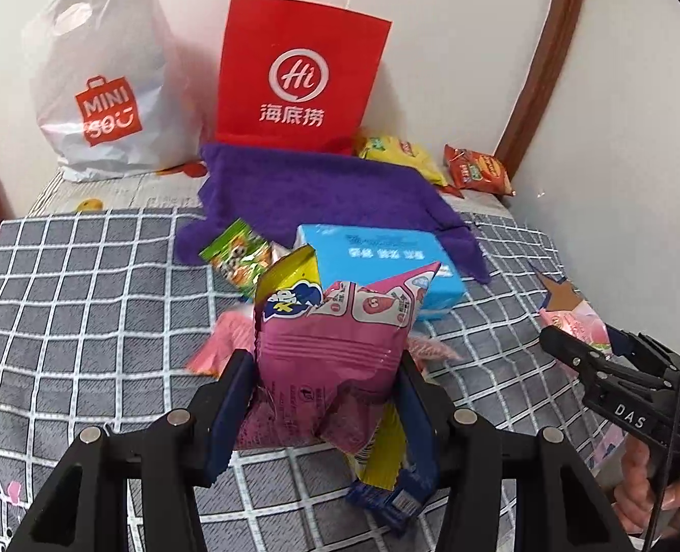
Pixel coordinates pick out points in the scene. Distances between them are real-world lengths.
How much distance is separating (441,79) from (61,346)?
0.762 m

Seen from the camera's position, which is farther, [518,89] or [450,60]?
[518,89]

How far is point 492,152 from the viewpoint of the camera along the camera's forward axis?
72.6 centimetres

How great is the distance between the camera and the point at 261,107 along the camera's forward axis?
0.403 meters

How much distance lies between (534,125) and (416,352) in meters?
0.727

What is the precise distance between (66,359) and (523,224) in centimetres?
75.7

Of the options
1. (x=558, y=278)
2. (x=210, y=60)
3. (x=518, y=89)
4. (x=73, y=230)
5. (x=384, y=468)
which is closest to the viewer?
(x=384, y=468)

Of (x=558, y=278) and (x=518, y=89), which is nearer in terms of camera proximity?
(x=558, y=278)

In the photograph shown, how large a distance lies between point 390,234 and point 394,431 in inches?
9.04

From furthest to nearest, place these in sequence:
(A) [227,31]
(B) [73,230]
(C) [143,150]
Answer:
(C) [143,150], (A) [227,31], (B) [73,230]

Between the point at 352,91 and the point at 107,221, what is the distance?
1.260 feet

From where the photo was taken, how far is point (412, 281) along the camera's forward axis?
120 mm

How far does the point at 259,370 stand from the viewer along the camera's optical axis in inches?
4.16

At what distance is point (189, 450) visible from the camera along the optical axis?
0.061m

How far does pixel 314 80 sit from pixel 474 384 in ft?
1.446

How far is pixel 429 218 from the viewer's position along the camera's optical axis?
45.5 cm

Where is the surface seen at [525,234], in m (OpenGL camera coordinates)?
(0.380, 0.084, -0.556)

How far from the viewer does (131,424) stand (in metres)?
0.170

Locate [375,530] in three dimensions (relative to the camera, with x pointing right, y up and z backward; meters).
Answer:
(0.029, -0.183, -0.169)

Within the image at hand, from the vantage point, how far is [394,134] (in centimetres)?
62.1

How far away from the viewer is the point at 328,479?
0.189 metres

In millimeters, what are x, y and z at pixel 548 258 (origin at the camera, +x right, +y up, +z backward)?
(417, 34, -522)

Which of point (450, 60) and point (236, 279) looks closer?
point (236, 279)
